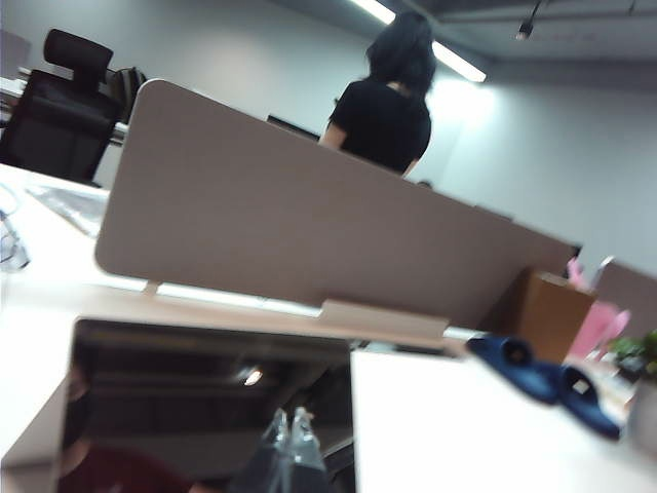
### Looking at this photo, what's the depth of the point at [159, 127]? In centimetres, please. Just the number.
71.2

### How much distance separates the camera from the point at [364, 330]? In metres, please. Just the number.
1.007

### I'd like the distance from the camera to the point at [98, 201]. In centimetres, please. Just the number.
108.5

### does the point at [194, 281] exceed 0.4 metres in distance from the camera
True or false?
True

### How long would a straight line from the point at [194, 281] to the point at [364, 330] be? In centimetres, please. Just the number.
38.0

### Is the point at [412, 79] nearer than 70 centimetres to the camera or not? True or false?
False

